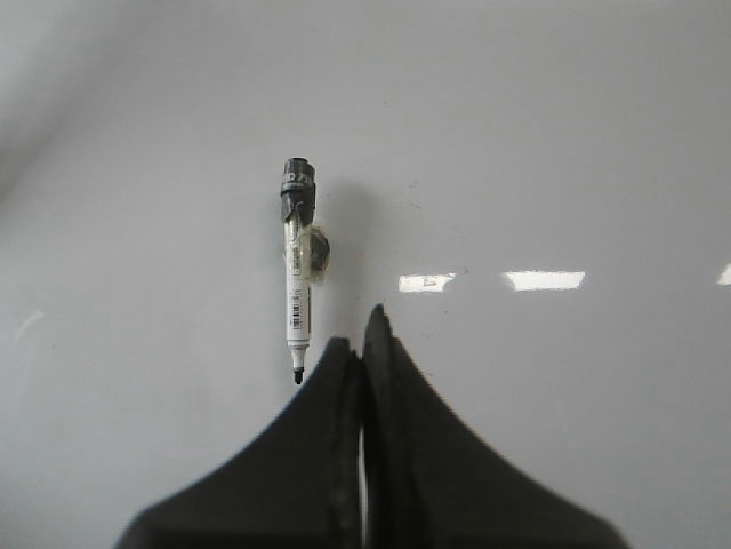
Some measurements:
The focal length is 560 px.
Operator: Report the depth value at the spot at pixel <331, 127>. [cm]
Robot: 37.9
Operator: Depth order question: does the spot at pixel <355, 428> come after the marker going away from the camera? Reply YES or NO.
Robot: NO.
